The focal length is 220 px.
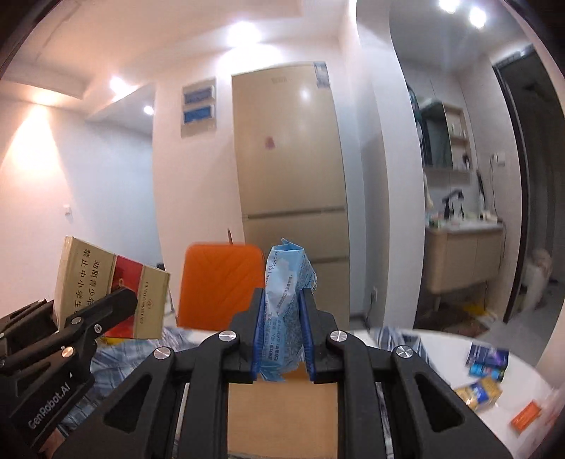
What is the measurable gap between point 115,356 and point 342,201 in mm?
1027

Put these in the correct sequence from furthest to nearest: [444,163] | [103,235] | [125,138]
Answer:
[125,138] > [103,235] > [444,163]

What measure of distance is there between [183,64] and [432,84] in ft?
7.447

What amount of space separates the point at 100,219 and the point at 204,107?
197.6cm

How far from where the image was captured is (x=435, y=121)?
123.9cm

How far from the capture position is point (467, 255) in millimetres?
1027

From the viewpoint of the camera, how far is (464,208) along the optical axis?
1.366 meters

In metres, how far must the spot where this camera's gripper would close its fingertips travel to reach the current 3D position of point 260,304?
0.035

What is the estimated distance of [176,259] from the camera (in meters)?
1.686

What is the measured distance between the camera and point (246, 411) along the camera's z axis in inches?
9.92

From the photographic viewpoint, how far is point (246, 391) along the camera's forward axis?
0.296m

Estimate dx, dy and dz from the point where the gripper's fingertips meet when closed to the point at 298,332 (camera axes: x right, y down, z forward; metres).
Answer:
(0.007, 0.011, -0.026)

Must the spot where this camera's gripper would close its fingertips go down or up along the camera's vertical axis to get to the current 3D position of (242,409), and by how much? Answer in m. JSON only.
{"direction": "down", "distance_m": 0.230}

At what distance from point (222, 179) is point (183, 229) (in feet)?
1.705

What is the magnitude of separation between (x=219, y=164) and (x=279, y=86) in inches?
30.88

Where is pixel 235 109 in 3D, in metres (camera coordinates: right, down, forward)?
(-0.241, -0.657, 0.951)

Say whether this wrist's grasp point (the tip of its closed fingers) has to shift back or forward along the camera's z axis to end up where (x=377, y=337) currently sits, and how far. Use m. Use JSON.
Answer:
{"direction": "forward", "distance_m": 0.274}

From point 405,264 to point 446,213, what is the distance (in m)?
0.743

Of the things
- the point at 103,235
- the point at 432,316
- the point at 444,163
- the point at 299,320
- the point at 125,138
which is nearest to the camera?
the point at 299,320

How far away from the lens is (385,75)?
0.903 m

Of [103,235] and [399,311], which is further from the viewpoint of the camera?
[103,235]

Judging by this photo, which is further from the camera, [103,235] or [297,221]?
[103,235]

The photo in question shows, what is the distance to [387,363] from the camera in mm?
61

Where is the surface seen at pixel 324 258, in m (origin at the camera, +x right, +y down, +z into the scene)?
(0.206, 0.099, 1.055)

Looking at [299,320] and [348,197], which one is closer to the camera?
[299,320]

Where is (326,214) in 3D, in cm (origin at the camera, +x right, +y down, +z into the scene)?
(20.9, -11.3, 101.5)

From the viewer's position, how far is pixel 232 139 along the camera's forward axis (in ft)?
4.819
